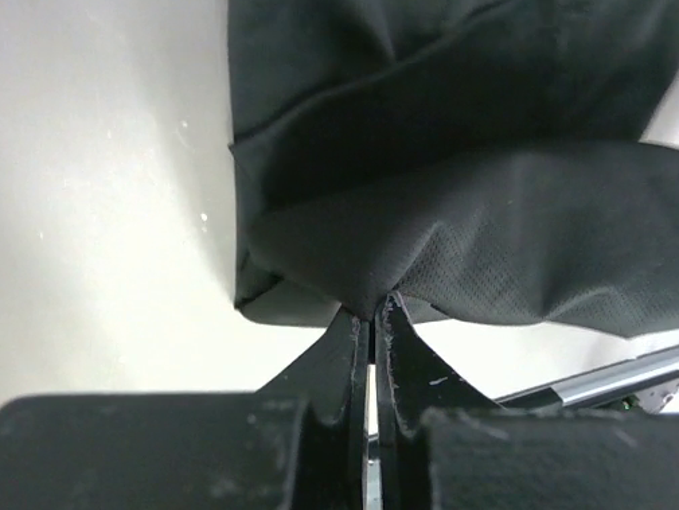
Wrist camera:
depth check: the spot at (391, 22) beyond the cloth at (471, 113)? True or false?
false

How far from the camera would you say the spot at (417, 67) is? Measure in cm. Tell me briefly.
Roughly 21.4 cm from the viewpoint.

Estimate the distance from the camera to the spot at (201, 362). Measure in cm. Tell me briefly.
29.6 cm or so.

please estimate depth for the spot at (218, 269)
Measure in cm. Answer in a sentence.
That's 25.8 cm.

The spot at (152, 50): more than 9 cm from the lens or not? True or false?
true

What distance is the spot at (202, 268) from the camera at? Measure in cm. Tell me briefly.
25.4 cm, roughly.

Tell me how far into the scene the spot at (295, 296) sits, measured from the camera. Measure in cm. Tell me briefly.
Depth: 26.8 cm.

